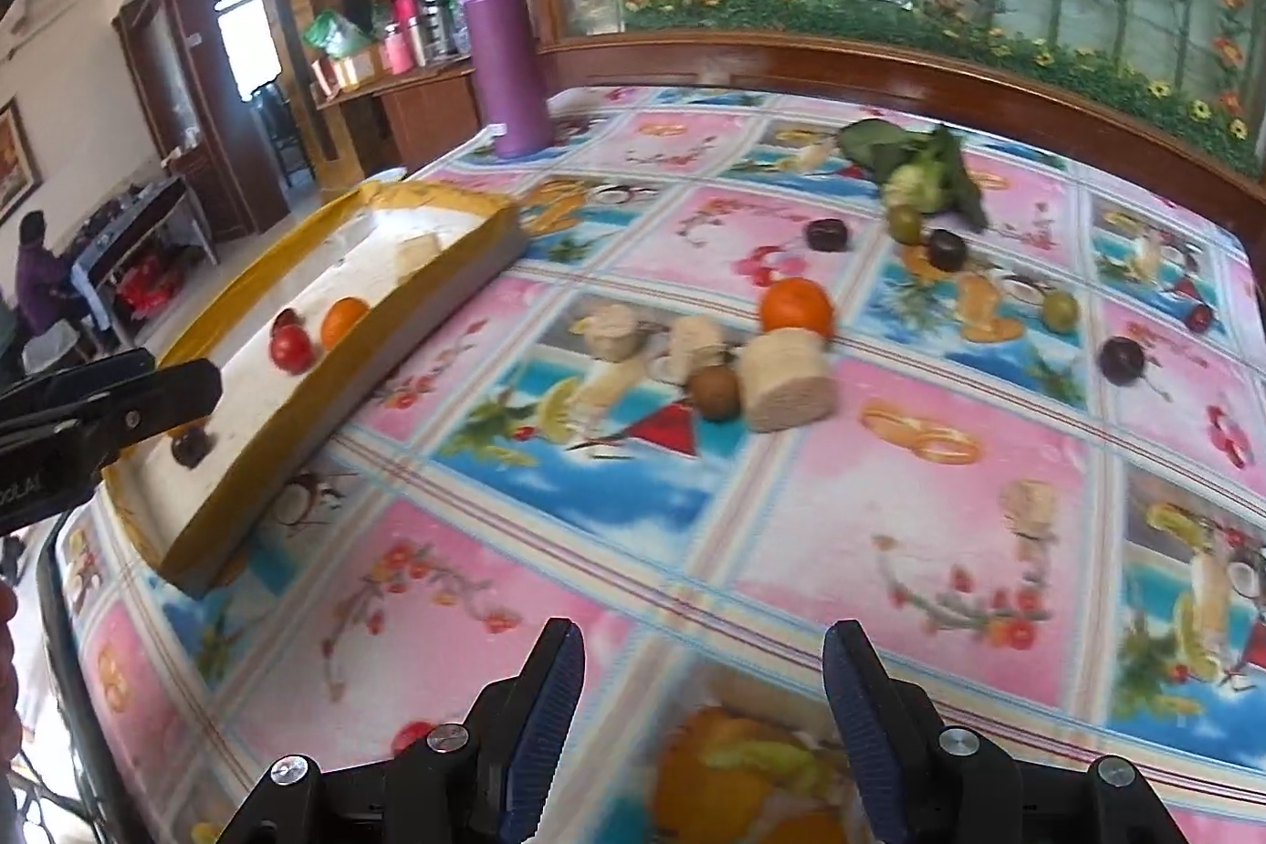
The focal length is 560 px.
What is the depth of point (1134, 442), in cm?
20.9
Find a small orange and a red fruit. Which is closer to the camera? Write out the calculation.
Small orange: at (794, 303), depth ≈ 23.0 cm
Red fruit: at (292, 352), depth ≈ 26.6 cm
Compare the depths: 23.0 < 26.6
Closer: small orange
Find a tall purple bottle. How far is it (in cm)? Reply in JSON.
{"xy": [506, 43], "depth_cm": 36.5}
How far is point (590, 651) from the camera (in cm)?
17.5
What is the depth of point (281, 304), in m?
0.33
